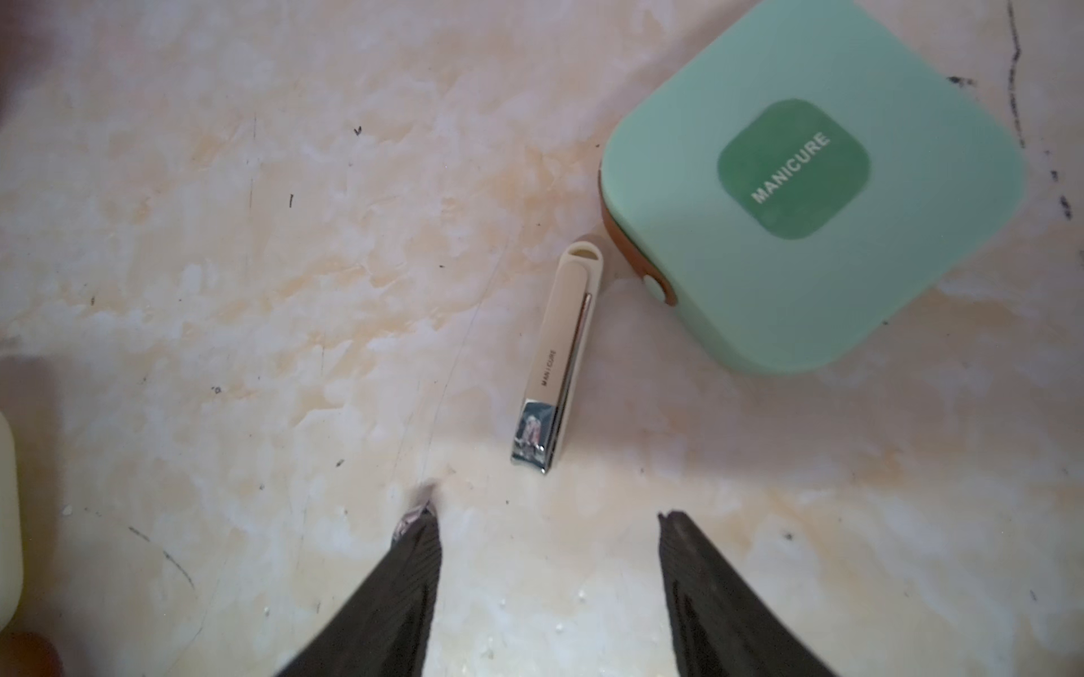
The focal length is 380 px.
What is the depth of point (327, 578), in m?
0.166
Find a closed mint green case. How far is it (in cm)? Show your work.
Location: (814, 183)
Edge pixels: (696, 55), (906, 302)
Size in pixels = sqrt((906 - 696)**2 + (302 - 55)**2) = 324 px
Real size ~ 10.9 cm
Distance from the camera = focal length * real size / size in pixels = 380 * 10.9 / 324 = 12.8 cm
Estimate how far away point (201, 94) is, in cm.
23.0
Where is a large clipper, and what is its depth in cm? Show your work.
Location: (556, 358)
Edge pixels: (530, 466), (586, 241)
Size in pixels = sqrt((586 - 530)**2 + (466 - 241)**2) = 232 px
Real size ~ 9.1 cm
Distance from the camera = focal length * real size / size in pixels = 380 * 9.1 / 232 = 14.9 cm
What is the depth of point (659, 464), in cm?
15.0
